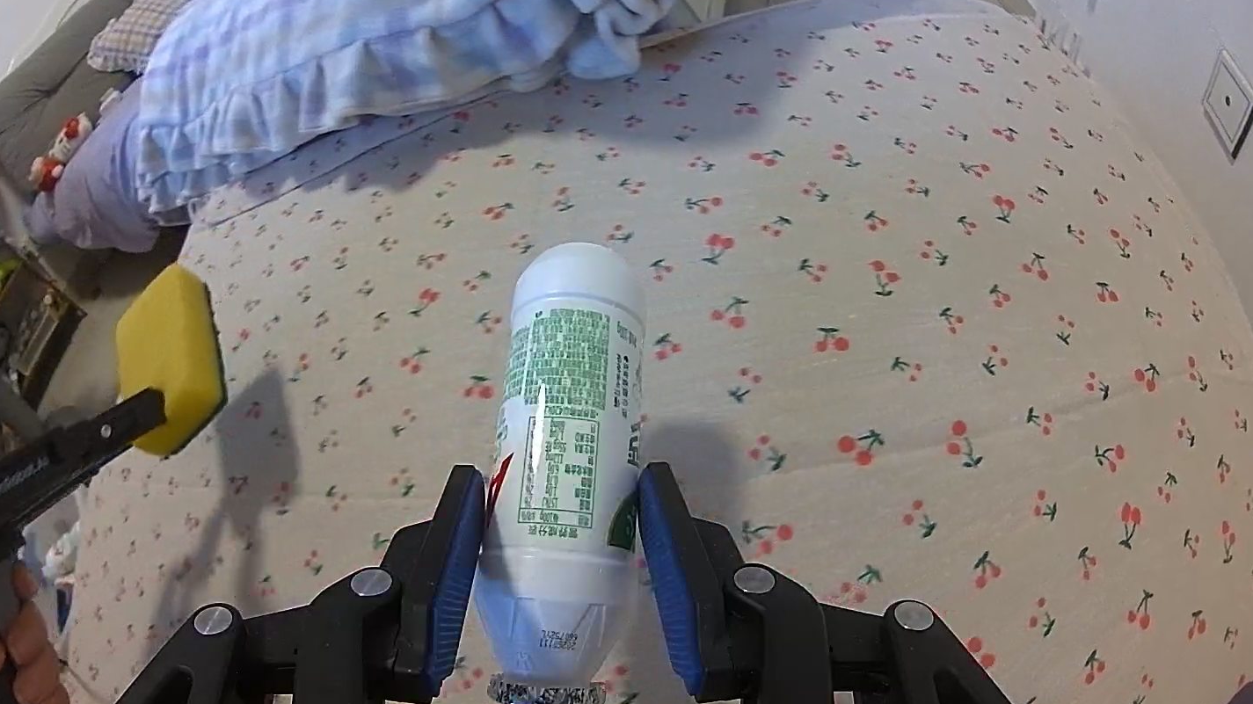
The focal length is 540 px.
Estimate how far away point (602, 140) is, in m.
0.300
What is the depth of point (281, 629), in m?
0.068
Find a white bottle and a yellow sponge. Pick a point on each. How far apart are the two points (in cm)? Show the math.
White bottle: at (557, 575), depth ≈ 9.5 cm
Yellow sponge: at (165, 337), depth ≈ 21.5 cm
Gap in the image plane ≈ 20.0 cm
Depth gap = 21.5 - 9.5 = 12.0 cm
Straight-line distance = √(gap in the image plane² + depth gap²) = √(20.0² + 12.0²) = 23.3 cm
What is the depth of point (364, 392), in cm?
26.0
